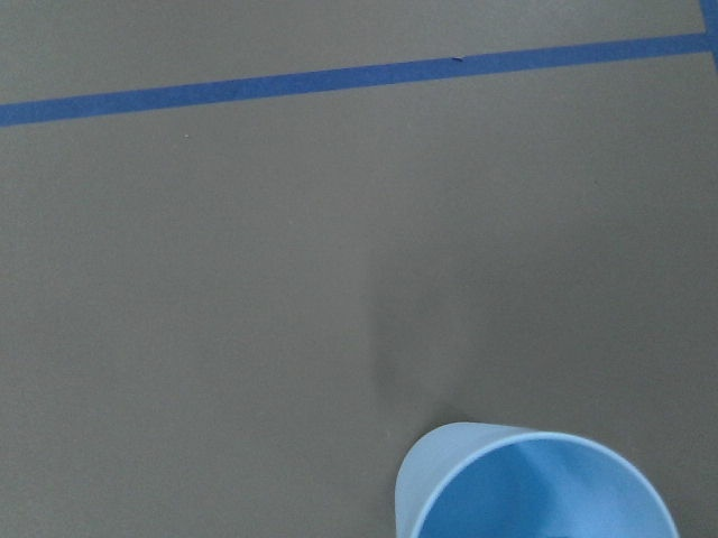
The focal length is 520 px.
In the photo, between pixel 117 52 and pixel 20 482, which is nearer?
pixel 20 482

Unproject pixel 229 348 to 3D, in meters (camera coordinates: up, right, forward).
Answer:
(-0.033, -0.056, 0.226)

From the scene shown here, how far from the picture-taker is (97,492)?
216 millimetres

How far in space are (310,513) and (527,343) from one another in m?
0.121

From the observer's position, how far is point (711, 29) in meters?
0.261

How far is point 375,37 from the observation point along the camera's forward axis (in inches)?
9.76

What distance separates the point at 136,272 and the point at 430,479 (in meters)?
0.149

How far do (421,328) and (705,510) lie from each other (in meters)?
0.151

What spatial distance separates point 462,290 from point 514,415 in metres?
0.060

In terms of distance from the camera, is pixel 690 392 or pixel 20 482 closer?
pixel 20 482

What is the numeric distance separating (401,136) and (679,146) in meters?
0.136

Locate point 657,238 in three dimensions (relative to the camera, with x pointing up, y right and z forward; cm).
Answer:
(1.6, 14.1, 24.6)

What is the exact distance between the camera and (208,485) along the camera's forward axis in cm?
21.9

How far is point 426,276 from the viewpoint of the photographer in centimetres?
23.6

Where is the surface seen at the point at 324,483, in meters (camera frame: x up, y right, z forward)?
(-0.091, -0.015, 0.222)

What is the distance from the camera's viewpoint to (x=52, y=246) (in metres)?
0.226

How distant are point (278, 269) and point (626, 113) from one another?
0.183 meters

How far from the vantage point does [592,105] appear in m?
0.251

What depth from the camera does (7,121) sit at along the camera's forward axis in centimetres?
23.1

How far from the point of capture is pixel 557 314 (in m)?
0.238
